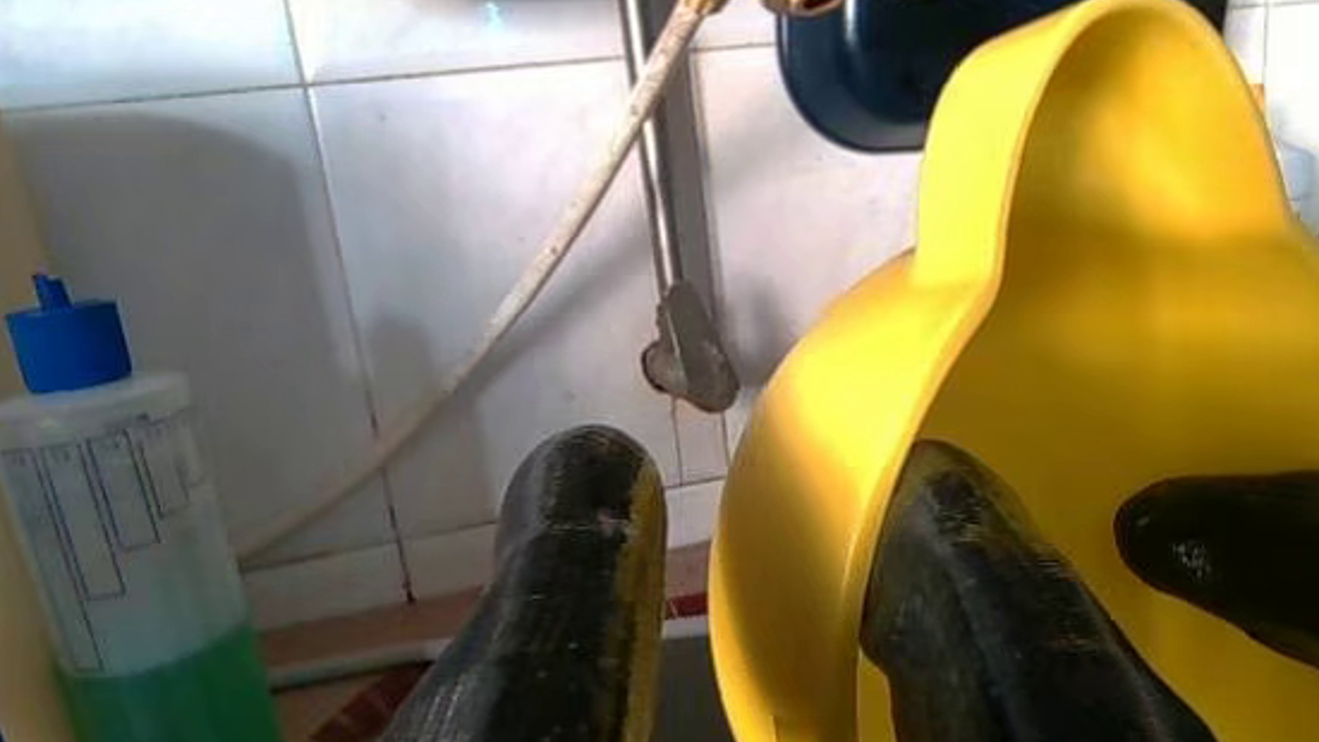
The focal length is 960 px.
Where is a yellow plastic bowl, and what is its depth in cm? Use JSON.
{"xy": [1121, 455], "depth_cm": 17.4}
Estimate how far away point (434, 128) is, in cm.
48.5
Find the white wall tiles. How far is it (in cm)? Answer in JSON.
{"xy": [283, 214], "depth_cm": 47.5}
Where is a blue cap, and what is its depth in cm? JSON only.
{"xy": [73, 345], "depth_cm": 30.5}
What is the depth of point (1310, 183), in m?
0.573
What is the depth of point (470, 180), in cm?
49.6
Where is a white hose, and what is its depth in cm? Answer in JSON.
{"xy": [513, 307], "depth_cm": 49.0}
